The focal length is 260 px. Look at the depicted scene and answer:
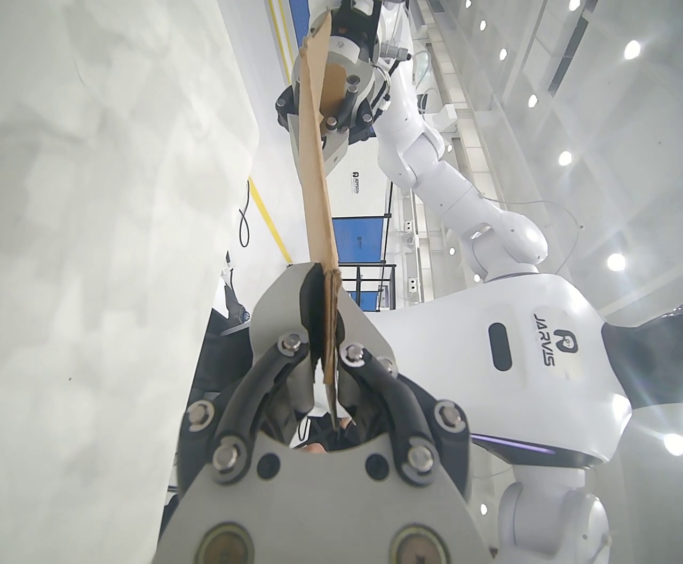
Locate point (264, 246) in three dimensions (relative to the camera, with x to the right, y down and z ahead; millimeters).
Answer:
(-513, -334, 2136)

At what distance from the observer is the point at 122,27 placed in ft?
0.747

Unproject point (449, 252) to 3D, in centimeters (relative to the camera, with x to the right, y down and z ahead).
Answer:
(252.3, -70.1, 521.1)

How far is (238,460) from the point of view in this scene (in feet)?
0.185

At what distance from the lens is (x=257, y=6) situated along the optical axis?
1843mm

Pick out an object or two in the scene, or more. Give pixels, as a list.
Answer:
- cardboard [317,204]

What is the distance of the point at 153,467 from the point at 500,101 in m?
6.462

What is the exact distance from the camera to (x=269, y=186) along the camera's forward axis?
2209 mm

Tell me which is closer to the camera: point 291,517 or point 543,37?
point 291,517

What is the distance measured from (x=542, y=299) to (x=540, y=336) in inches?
2.55

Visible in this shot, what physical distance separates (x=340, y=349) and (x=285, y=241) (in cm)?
261.7

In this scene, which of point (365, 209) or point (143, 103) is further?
point (365, 209)

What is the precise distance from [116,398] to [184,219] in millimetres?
228

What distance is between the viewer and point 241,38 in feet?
5.407

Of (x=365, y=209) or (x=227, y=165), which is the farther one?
(x=365, y=209)

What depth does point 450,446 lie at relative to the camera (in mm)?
63

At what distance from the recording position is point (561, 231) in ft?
12.050

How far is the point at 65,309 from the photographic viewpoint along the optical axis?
0.647 feet
